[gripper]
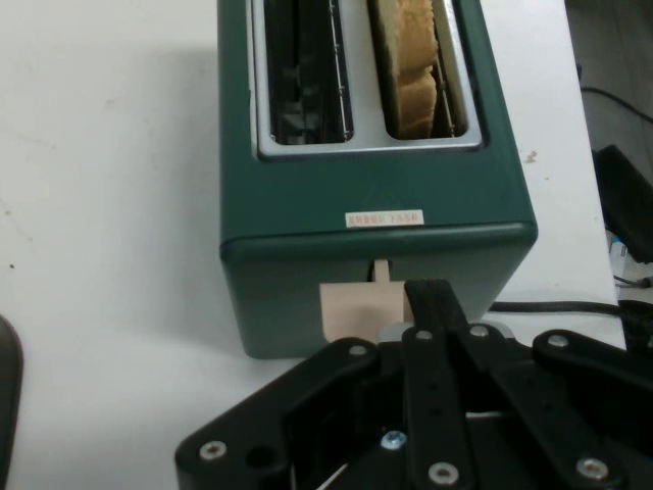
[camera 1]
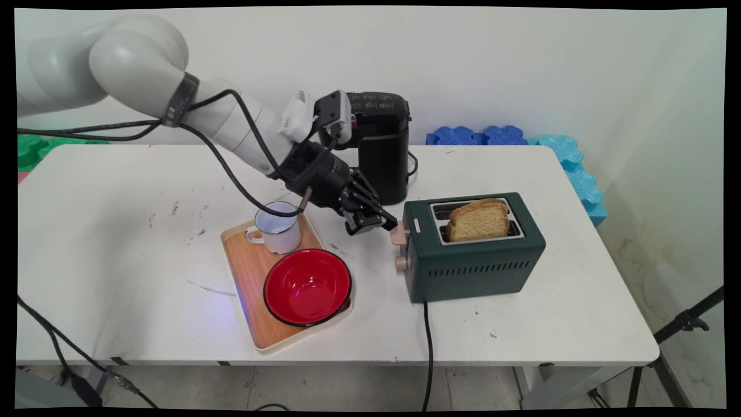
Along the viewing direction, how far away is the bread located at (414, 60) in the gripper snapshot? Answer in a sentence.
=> In camera coordinates, the bread located at (414, 60) in the gripper snapshot has a depth of 23.7 centimeters.
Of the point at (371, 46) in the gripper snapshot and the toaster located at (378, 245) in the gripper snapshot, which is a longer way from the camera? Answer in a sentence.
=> Between the point at (371, 46) in the gripper snapshot and the toaster located at (378, 245) in the gripper snapshot, the one lying at greater depth is the point at (371, 46) in the gripper snapshot.
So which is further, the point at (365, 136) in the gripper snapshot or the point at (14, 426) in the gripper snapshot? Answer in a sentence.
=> Comparing how far the point at (365, 136) in the gripper snapshot and the point at (14, 426) in the gripper snapshot are from the camera, the farther is the point at (14, 426) in the gripper snapshot.
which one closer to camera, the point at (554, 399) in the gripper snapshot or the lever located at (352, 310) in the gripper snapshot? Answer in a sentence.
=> Of the point at (554, 399) in the gripper snapshot and the lever located at (352, 310) in the gripper snapshot, the lower depth value goes to the point at (554, 399) in the gripper snapshot.
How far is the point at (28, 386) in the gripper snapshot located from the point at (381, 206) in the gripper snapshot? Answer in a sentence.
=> A string stretched from the point at (28, 386) in the gripper snapshot to the point at (381, 206) in the gripper snapshot would measure 24.8 centimeters.
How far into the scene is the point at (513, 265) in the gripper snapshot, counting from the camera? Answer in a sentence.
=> Measured from the camera, the point at (513, 265) in the gripper snapshot is 26.0 centimeters away.
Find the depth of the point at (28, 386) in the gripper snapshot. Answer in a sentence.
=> The scene depth at the point at (28, 386) in the gripper snapshot is 36.0 centimeters.
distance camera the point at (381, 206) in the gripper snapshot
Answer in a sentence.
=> In camera coordinates, the point at (381, 206) in the gripper snapshot has a depth of 23.9 centimeters.
